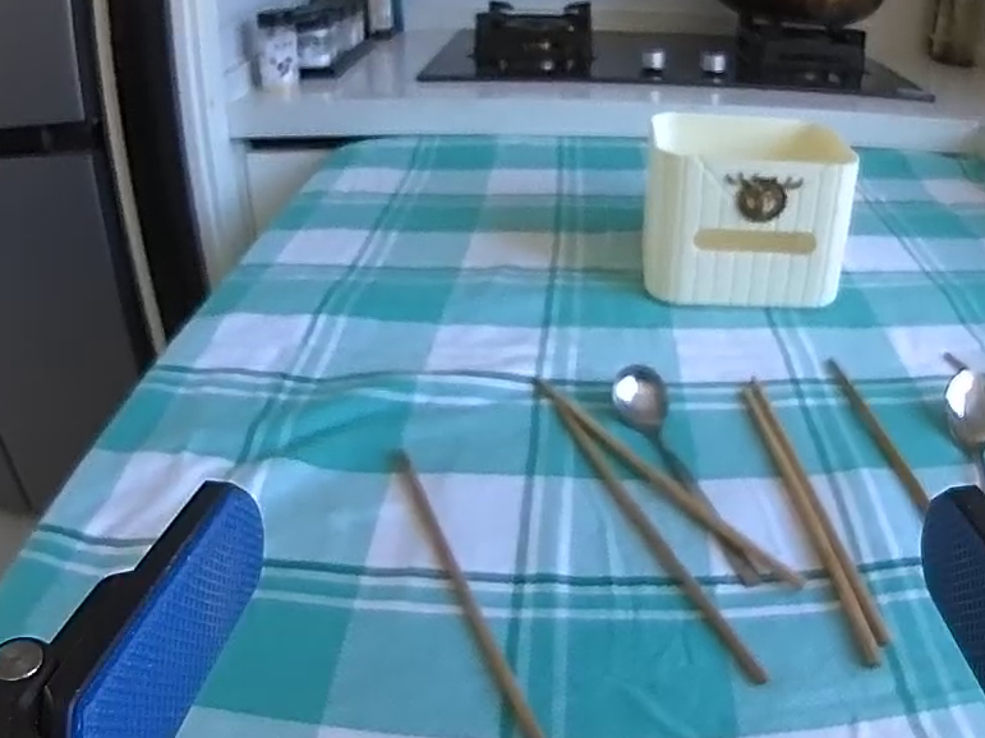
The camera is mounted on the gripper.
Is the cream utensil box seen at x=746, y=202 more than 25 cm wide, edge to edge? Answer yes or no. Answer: No.
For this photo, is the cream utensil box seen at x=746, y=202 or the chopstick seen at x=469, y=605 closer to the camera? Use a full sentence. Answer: The cream utensil box seen at x=746, y=202 and the chopstick seen at x=469, y=605 differ in depth, and the closer of them is the chopstick.
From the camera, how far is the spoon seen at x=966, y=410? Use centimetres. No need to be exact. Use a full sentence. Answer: The distance between the lens and the spoon seen at x=966, y=410 is 47 cm.
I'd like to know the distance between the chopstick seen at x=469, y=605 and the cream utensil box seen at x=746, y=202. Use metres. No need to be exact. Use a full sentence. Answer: The chopstick seen at x=469, y=605 and the cream utensil box seen at x=746, y=202 sit about 0.36 m from each other.
